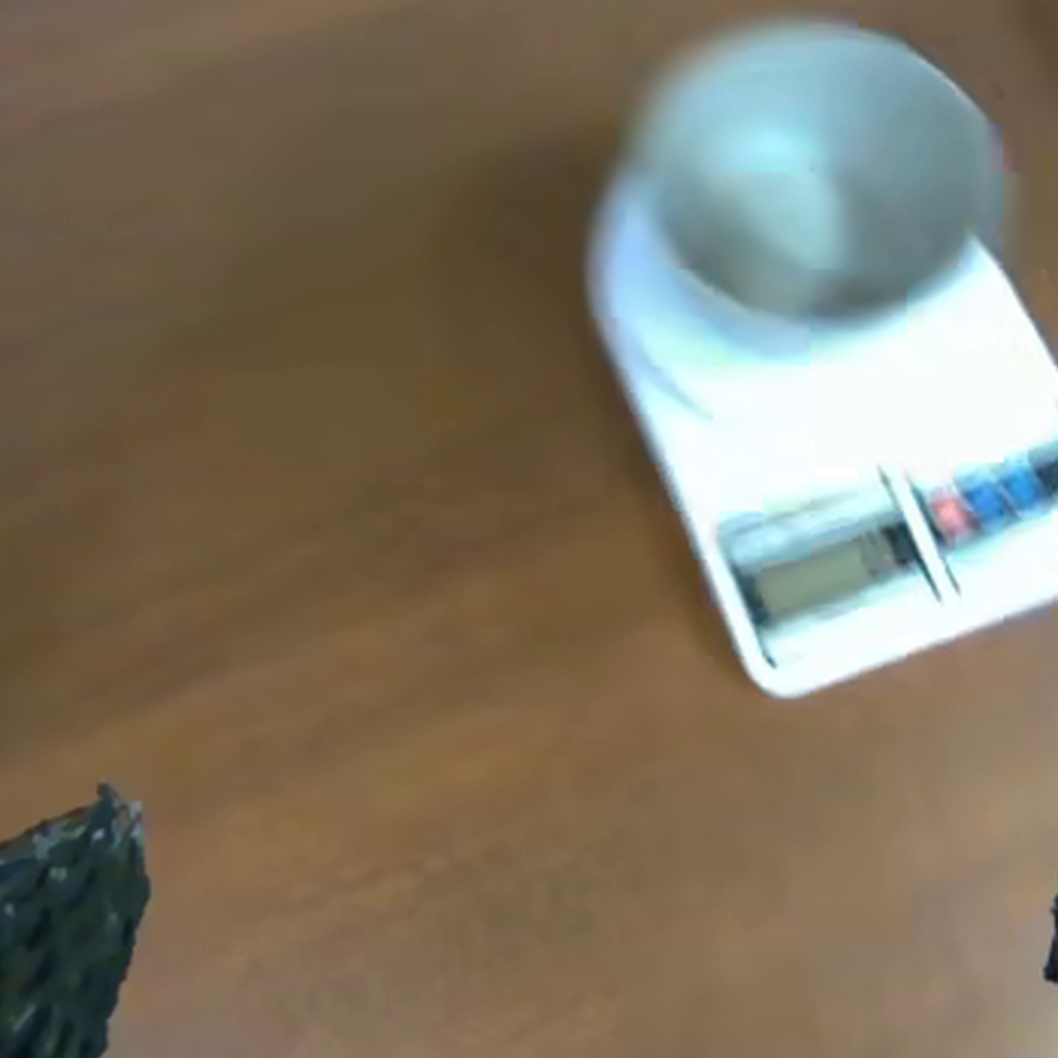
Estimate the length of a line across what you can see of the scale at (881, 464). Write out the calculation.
Physical size ~ 15.4 cm
Edge pixels: (661, 467), (1024, 310)
Size in the image = sqrt((1024 - 661)**2 + (467 - 310)**2) = 395 px
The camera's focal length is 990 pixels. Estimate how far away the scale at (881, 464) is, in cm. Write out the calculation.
Depth = focal length * physical size / size in the image = 990 * 15.4 / 395 = 38.6 cm
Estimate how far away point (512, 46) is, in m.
0.450
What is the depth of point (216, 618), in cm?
36.8
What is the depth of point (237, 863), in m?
0.340
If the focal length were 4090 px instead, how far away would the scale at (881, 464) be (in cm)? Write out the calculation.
Depth = focal length * physical size / size in the image = 4090 * 15.4 / 395 = 159.5 cm
